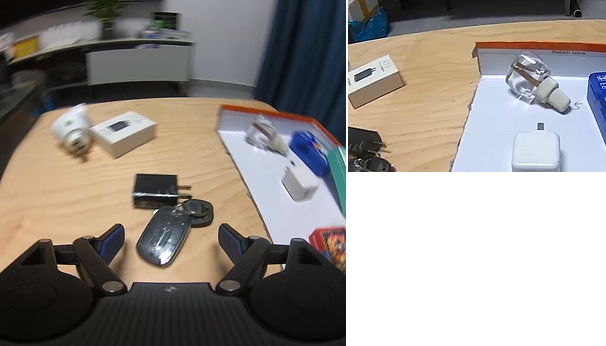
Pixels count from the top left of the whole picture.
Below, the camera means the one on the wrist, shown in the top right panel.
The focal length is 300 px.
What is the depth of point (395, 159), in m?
0.304
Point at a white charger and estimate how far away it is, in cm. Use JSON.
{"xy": [536, 159], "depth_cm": 24.5}
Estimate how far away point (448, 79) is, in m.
0.393
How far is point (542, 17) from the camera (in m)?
1.323
